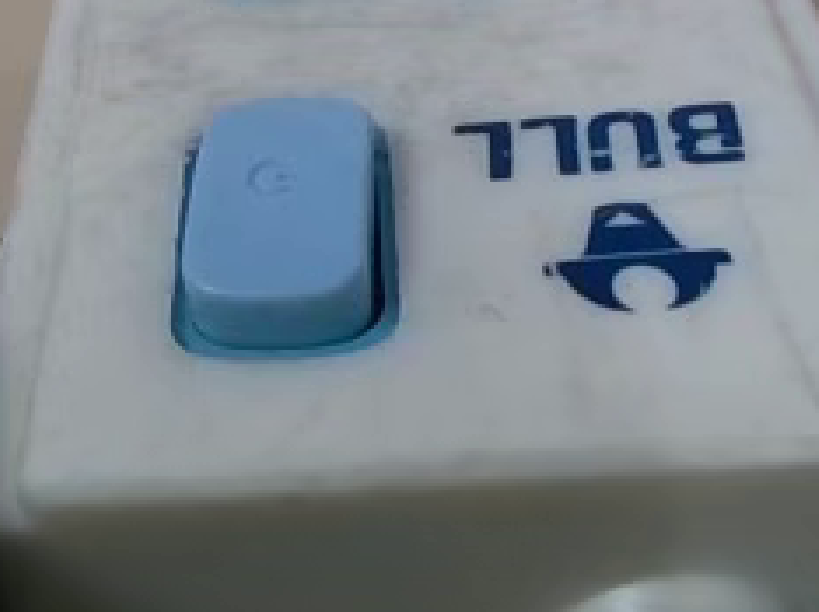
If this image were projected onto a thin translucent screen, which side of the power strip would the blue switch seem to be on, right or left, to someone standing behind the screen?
right
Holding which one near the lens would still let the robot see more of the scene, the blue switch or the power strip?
the blue switch
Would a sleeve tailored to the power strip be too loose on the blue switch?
yes
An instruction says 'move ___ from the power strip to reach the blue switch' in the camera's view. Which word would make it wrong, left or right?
right
